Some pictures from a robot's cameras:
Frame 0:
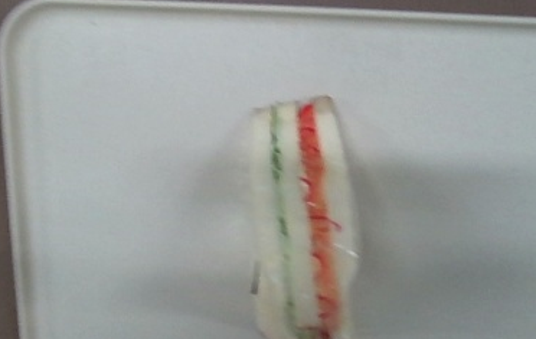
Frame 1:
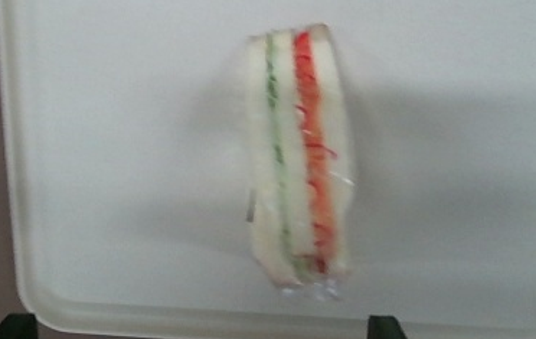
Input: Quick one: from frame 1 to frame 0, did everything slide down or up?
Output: down
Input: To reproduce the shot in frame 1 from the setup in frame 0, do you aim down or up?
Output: down
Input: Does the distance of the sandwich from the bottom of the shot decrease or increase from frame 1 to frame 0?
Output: decrease
